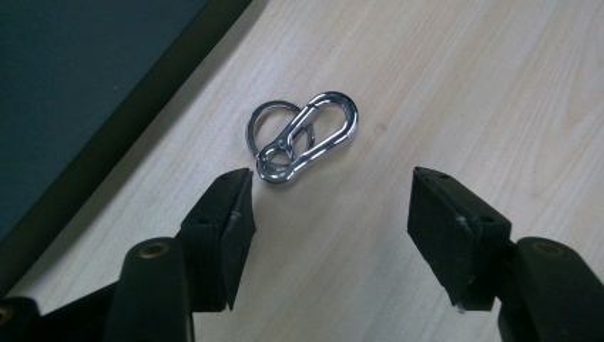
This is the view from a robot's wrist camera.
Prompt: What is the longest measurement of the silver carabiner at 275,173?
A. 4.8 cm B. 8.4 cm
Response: A. 4.8 cm

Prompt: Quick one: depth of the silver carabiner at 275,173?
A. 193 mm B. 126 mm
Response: B. 126 mm

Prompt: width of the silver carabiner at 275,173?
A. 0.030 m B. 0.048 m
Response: A. 0.030 m

